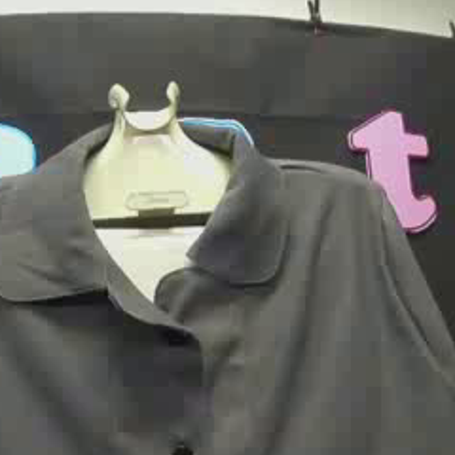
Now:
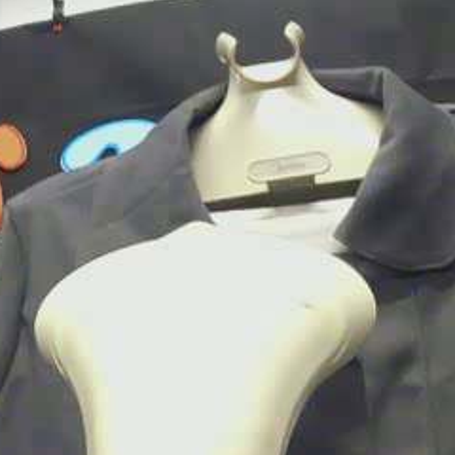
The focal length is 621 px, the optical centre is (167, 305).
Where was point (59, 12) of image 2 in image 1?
out of view
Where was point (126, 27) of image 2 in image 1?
[3, 35]
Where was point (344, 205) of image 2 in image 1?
[194, 232]
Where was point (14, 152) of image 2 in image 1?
out of view
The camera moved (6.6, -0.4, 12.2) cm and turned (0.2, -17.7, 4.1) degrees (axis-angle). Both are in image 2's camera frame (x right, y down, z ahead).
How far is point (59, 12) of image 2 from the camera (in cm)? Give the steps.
In image 1: out of view, so can't triangulate
Estimated depth: about 130.8 cm
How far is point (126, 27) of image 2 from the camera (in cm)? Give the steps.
In image 1: (3, 35)
Lens distortion: too large to triangulate
Estimated depth: about 126.5 cm
